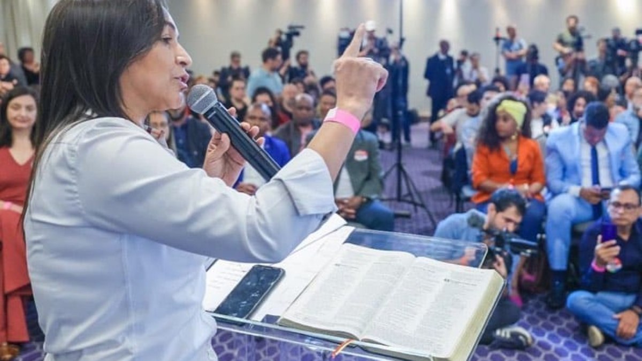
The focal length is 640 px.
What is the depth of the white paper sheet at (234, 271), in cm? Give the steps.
Edge pixels: (206, 281), (345, 225)
Physical size ≈ 28.1 cm
Size in the image = √((345 - 206)² + (281 - 225)²) = 150 px
Distance from the camera = focal length · physical size / size in the image = 640 · 28.1 / 150 = 119.9 cm
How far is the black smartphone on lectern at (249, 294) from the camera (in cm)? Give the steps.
Edge pixels: (213, 312), (284, 271)
Physical size ≈ 14.3 cm
Size in the image = √((284 - 213)² + (312 - 271)²) = 82 px
Distance from the camera = focal length · physical size / size in the image = 640 · 14.3 / 82 = 111.6 cm
